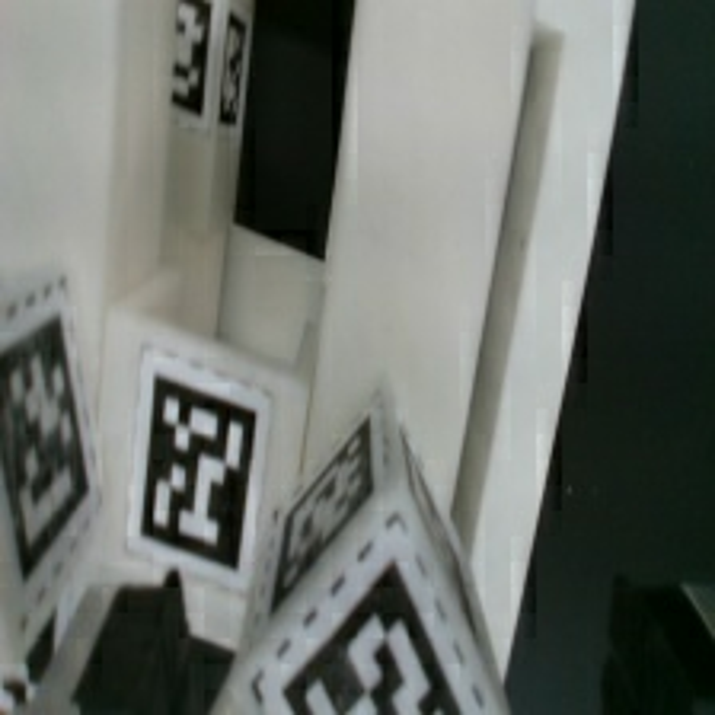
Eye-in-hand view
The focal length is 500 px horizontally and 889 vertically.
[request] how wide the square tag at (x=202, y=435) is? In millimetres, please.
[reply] About 25 mm.
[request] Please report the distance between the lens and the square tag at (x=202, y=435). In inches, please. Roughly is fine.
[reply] About 4 in.
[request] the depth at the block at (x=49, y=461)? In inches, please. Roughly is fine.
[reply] About 3 in.
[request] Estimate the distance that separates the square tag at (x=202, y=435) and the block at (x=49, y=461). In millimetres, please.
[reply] About 27 mm.
